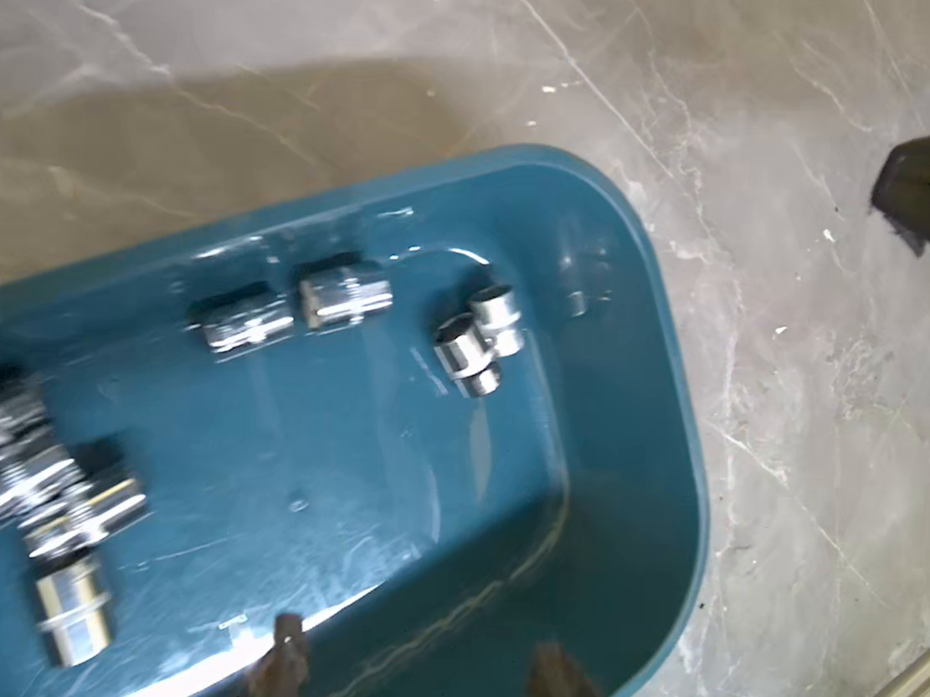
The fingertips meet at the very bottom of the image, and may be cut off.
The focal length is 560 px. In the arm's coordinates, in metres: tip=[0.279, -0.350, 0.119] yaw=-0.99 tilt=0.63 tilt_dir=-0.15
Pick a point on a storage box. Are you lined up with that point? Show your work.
Storage box: pixel (680, 484)
Where the gripper would land if lowered vertically: (268, 519)
Offset right in the picture: about 0.127 m
Offset up in the picture: about 0.010 m
Picture right, in the arm's axes = (cos(yaw), sin(yaw)) = (cos(-0.99), sin(-0.99)) = (0.549, -0.836)
Picture up, in the arm's axes = (-sin(yaw), cos(yaw)) = (0.836, 0.549)
Move = offset right * picture right + offset up * picture up = 0.127 * (0.549, -0.836) + 0.010 * (0.836, 0.549) = (0.078, -0.101) m
Goal = tip + move = (0.279, -0.350) + (0.078, -0.101) = (0.357, -0.451) m
Length of the move = sqrt(0.078^2 + (-0.101)^2) = 0.128 m
Lined up (within 0.02 m)? 0.128 >= 0.02, so no
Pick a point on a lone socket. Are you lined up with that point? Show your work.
Lone socket: pixel (75, 609)
Where the gripper would land if lowered vertically: (268, 519)
Offset right in the picture: about -0.056 m
Offset up in the picture: about -0.014 m
Picture right, in the arm's axes = (cos(yaw), sin(yaw)) = (cos(-0.99), sin(-0.99)) = (0.549, -0.836)
Picture up, in the arm's axes = (-sin(yaw), cos(yaw)) = (0.836, 0.549)
Move = offset right * picture right + offset up * picture up = -0.056 * (0.549, -0.836) + (-0.014) * (0.836, 0.549) = (-0.042, 0.039) m
Goal = tip + move = (0.279, -0.350) + (-0.042, 0.039) = (0.237, -0.311) m
Length of the move = sqrt((-0.042)^2 + 0.039^2) = 0.057 m
Lined up (within 0.02 m)? 0.057 >= 0.02, so no
